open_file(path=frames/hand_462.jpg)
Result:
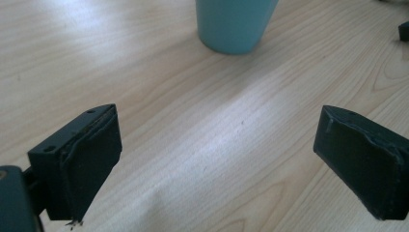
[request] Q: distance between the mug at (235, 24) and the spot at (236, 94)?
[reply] approximately 6.4 centimetres
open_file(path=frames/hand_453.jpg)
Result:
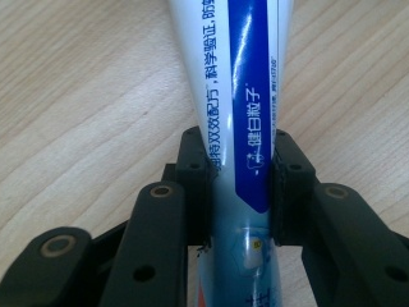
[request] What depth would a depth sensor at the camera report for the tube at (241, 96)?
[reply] approximately 8.2 centimetres
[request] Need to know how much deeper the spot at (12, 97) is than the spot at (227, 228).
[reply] approximately 3.3 centimetres
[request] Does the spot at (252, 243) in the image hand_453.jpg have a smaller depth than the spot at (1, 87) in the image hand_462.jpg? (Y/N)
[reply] Y
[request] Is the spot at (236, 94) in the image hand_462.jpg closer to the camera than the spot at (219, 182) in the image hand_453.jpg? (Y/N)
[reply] N
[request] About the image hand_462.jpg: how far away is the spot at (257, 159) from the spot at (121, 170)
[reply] approximately 10.0 centimetres
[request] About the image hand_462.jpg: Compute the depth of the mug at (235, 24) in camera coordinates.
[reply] approximately 19.2 centimetres
